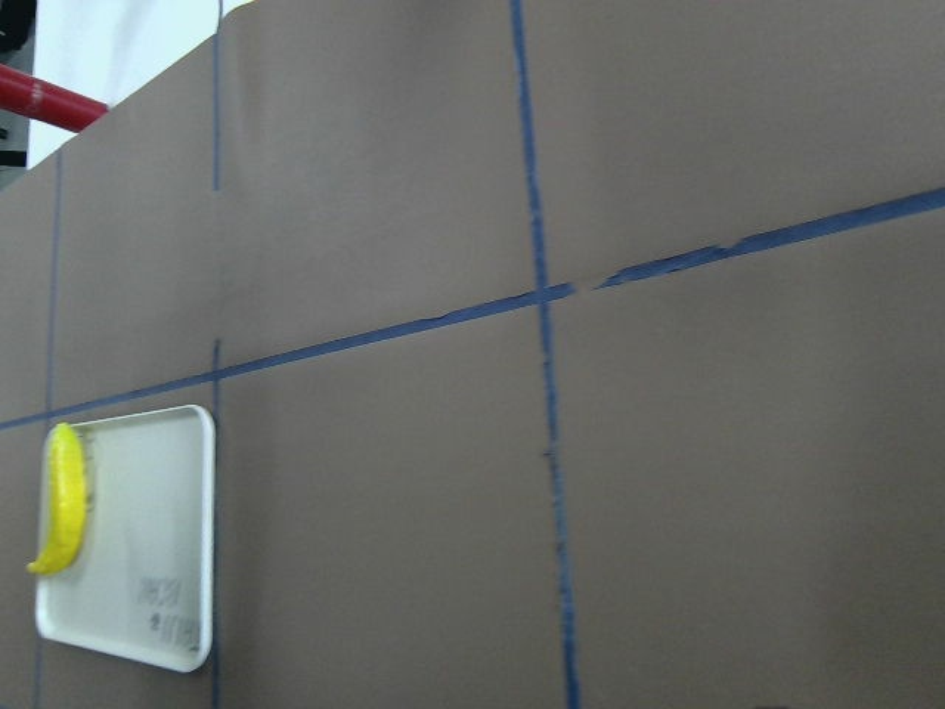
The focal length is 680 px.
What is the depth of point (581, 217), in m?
0.477
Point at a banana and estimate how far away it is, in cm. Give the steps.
Position in the image: (67, 458)
Opposite edges: (51, 573), (76, 433)
Span in pixels = sqrt((76 - 51)^2 + (573 - 433)^2) = 142 px
Physical span: about 17.3 cm
Depth = focal length * physical span / span in pixels = 680 * 17.3 / 142 = 82.8 cm
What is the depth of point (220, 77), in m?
0.771
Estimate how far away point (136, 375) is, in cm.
81.8
